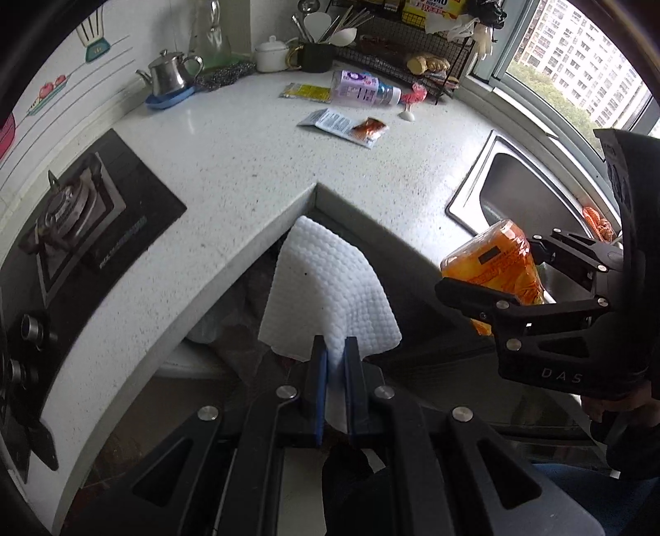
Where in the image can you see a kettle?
[169, 74]

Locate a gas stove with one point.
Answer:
(78,206)

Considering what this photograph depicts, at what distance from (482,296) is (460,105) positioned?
65.4 cm

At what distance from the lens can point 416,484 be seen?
0.127ft

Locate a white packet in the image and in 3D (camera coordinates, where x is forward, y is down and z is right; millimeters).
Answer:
[334,124], at (352, -244, 2)

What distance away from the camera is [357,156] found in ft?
1.101

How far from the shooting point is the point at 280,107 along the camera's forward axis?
37.2 centimetres

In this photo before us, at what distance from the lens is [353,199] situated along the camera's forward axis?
0.300 meters

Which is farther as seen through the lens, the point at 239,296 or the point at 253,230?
the point at 239,296

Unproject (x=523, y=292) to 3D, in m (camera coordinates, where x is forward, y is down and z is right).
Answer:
(0.111, 0.009, 0.106)

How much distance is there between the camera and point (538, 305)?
8.5 centimetres

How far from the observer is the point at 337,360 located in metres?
0.105

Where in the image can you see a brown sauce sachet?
(369, 128)

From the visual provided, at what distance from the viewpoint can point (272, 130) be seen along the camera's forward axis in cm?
34.1

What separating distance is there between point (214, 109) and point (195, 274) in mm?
348

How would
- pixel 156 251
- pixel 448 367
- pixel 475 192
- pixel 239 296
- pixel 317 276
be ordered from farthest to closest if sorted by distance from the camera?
pixel 239 296 > pixel 448 367 > pixel 475 192 > pixel 156 251 > pixel 317 276

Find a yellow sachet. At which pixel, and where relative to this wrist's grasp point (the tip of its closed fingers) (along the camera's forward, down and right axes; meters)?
(305, 92), offset (0.266, -0.398, -0.055)

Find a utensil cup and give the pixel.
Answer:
(316, 56)

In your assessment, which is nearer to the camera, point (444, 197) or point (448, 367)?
point (444, 197)

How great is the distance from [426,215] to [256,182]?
22.3cm

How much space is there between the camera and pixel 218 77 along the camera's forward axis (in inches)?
14.86

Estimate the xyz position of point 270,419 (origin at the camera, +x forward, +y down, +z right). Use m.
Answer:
(0.062, 0.041, -0.018)

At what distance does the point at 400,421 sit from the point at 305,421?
0.092 ft
